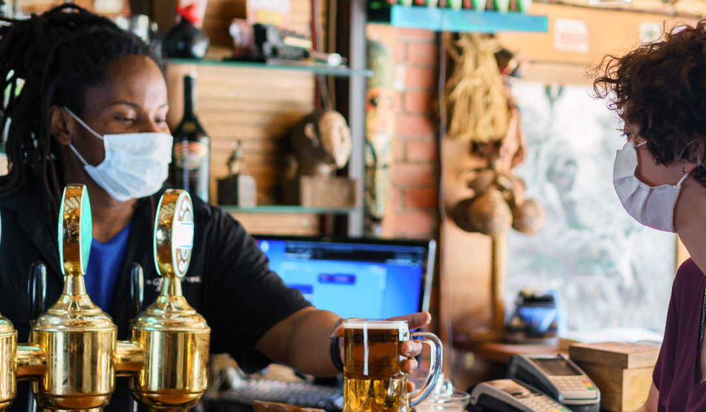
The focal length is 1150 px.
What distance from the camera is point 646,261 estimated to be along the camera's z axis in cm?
431

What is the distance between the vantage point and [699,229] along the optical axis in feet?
4.81

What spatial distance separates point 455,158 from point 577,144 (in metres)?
0.54

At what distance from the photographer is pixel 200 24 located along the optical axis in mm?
3281

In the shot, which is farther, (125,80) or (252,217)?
(252,217)

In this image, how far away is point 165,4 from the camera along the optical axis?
10.5 feet

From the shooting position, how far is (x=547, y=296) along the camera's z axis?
380 cm

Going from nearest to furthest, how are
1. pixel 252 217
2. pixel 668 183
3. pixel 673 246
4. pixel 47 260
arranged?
pixel 668 183
pixel 47 260
pixel 252 217
pixel 673 246

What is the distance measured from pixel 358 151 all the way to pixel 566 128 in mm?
1035

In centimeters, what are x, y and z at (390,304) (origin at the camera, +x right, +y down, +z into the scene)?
(10, 26, 308)

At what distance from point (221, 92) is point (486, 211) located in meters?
0.95

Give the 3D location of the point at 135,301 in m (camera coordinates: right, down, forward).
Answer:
(-0.30, 0.13, 1.59)

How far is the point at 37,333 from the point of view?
146cm

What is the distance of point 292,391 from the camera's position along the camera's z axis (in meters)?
3.00

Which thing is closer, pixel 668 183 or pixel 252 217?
pixel 668 183

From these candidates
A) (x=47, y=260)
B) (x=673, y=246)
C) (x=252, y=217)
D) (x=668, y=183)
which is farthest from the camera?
(x=673, y=246)

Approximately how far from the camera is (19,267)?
2.08 meters

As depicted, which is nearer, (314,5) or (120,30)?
(120,30)

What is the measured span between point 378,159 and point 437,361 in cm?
195

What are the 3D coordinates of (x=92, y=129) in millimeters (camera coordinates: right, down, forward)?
(-475, -139, 2142)

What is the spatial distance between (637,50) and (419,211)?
234 cm

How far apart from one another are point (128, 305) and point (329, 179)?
4.91 feet

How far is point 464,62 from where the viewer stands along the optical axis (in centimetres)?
383
